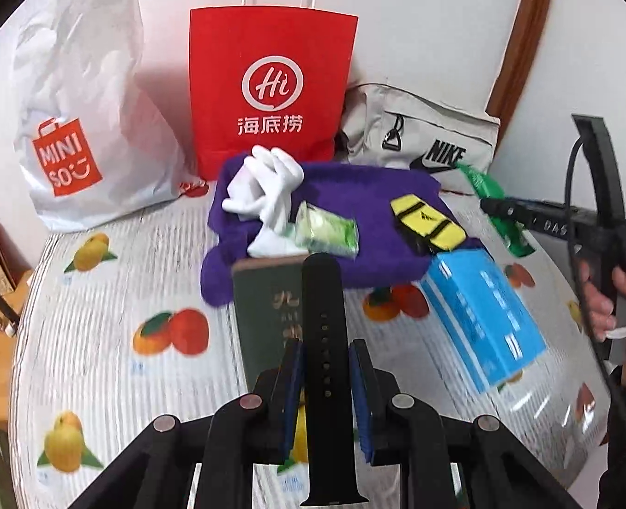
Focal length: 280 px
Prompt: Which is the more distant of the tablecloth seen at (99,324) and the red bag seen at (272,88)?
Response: the red bag

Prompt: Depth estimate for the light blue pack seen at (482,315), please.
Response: 0.241 meters

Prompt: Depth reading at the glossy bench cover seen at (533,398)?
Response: 0.229 meters

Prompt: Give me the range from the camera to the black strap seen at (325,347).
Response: 0.116 meters

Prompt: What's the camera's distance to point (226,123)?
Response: 0.362 meters

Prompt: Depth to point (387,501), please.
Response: 0.160 meters

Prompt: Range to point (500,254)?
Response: 0.403 meters

